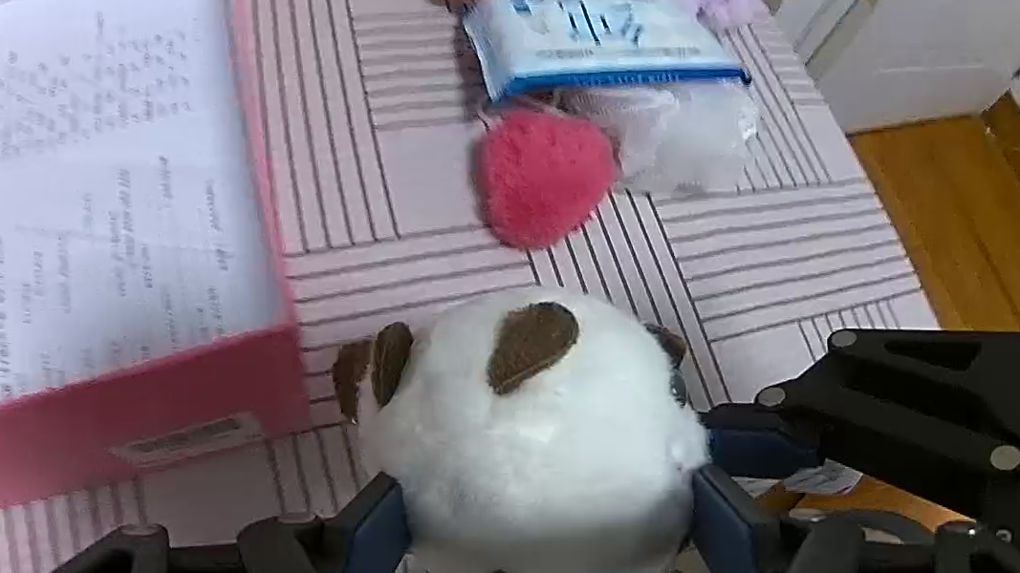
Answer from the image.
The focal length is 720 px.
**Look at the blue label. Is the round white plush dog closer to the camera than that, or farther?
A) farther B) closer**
B

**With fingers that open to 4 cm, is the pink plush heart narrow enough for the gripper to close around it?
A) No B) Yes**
A

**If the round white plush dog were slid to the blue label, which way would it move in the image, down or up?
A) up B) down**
A

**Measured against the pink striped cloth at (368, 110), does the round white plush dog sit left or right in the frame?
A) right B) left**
A

